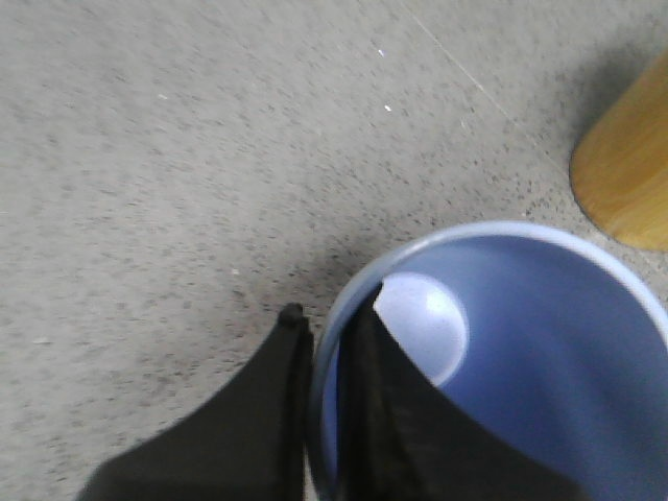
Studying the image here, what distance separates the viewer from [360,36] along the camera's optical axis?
0.318m

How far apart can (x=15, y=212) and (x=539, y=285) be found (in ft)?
0.893

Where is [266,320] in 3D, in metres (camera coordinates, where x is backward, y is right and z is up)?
(-0.261, -0.035, -0.048)

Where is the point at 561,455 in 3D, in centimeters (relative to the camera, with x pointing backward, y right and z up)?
(-13.9, 6.1, -6.2)

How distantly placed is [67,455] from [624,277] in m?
0.248

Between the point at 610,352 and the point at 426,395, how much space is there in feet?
0.239

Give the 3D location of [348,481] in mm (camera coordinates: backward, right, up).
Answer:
(-90, 2, -45)

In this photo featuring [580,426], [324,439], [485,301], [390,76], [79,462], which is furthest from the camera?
[390,76]

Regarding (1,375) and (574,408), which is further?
(1,375)

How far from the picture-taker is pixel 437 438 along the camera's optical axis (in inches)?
2.73

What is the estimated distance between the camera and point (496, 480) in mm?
60

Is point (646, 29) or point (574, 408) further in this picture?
point (646, 29)

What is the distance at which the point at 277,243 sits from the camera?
27.5cm

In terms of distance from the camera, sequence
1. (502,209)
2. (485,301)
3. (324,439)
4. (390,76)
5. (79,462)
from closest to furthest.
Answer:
(324,439) → (485,301) → (79,462) → (502,209) → (390,76)

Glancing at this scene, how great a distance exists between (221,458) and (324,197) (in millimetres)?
227

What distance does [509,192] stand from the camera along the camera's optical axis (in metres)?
0.281

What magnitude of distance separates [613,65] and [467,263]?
217 mm

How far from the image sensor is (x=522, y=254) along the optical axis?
0.465 feet

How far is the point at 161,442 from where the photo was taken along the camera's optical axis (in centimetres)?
6.6

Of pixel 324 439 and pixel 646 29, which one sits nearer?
pixel 324 439

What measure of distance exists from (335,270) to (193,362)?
8.4 centimetres

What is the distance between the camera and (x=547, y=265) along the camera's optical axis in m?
0.138

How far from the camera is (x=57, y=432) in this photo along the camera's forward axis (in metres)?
0.246
